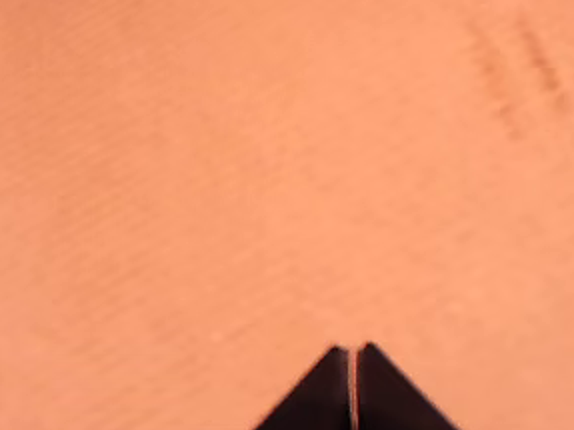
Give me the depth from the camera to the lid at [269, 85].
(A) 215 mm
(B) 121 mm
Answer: A
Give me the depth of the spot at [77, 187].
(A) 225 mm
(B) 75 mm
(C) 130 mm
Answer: A
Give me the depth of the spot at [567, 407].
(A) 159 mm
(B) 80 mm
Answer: A
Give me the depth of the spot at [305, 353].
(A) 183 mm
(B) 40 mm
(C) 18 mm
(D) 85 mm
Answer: A
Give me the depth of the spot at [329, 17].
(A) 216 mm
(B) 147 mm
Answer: A
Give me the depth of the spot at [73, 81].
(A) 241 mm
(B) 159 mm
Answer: A
